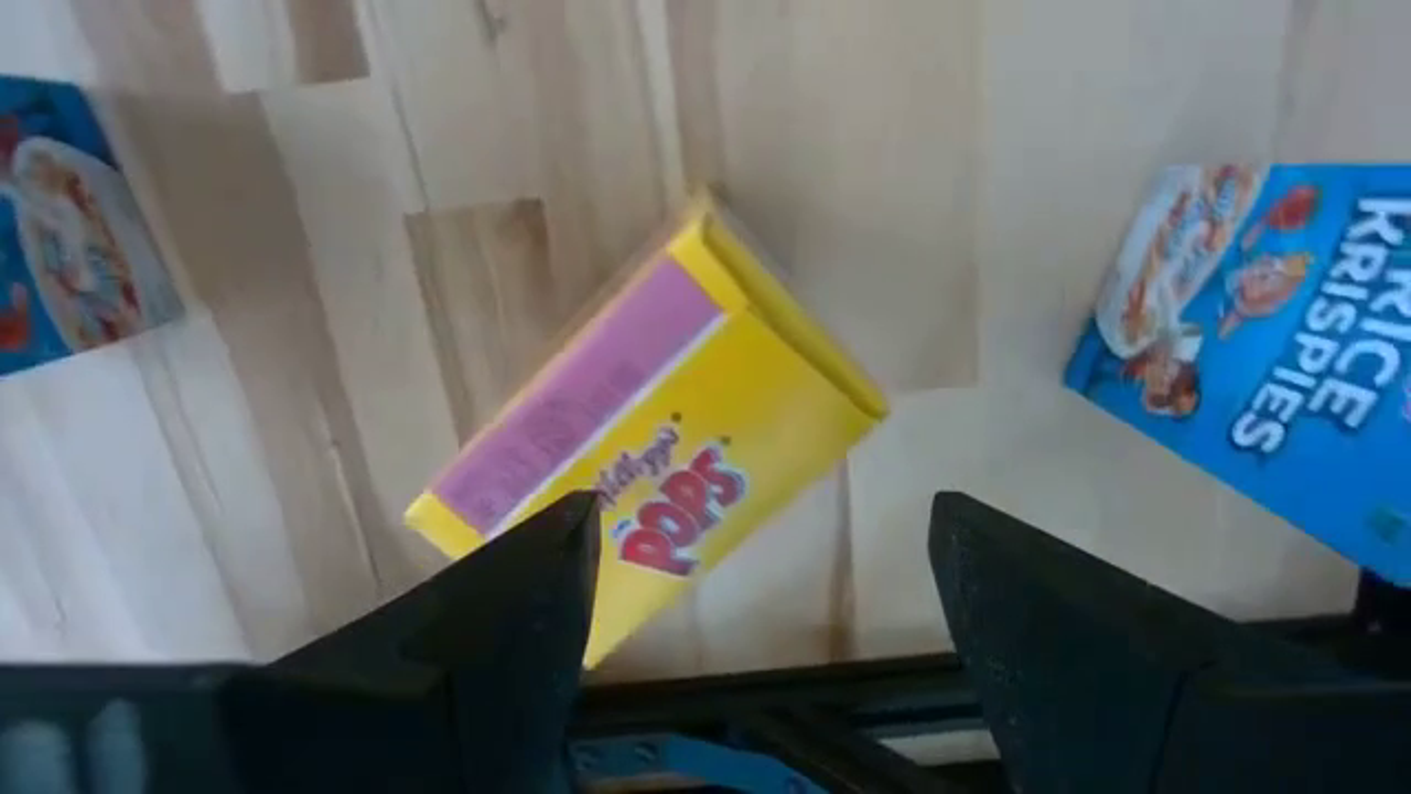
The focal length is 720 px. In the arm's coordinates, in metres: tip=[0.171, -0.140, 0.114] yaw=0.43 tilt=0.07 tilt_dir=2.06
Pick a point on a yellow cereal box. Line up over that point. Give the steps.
Yellow cereal box: at (697, 406)
Going straight down, the gripper lands at: (772, 504)
Error right in the picture ≈ -0.012 m
Error up in the picture ≈ 0.018 m
Picture right, in the arm's axes = (cos(yaw), sin(yaw)) = (cos(0.43), sin(0.43)) = (0.909, 0.417)
Picture up, in the arm's axes = (-sin(yaw), cos(yaw)) = (-0.417, 0.909)
Move = error right × picture right + error up × picture up = -0.012 × (0.909, 0.417) + 0.018 × (-0.417, 0.909) = (-0.018, 0.011) m
Goal = tip + move = (0.171, -0.140) + (-0.018, 0.011) = (0.153, -0.129) m
Distance to move = √((-0.018)² + 0.011²) = 0.021 m
Lined up before moving (within 0.02 m)? 0.021 ≥ 0.02, so no
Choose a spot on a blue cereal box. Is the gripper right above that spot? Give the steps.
Blue cereal box: at (1242, 353)
Going straight down, the gripper lands at: (772, 504)
Error right in the picture ≈ 0.115 m
Error up in the picture ≈ 0.013 m
Picture right, in the arm's axes = (cos(yaw), sin(yaw)) = (cos(0.43), sin(0.43)) = (0.909, 0.417)
Picture up, in the arm's axes = (-sin(yaw), cos(yaw)) = (-0.417, 0.909)
Move = error right × picture right + error up × picture up = 0.115 × (0.909, 0.417) + 0.013 × (-0.417, 0.909) = (0.099, 0.060) m
Goal = tip + move = (0.171, -0.140) + (0.099, 0.060) = (0.270, -0.080) m
Distance to move = √(0.099² + 0.060²) = 0.116 m
Lined up (within 0.02 m)? 0.116 ≥ 0.02, so no
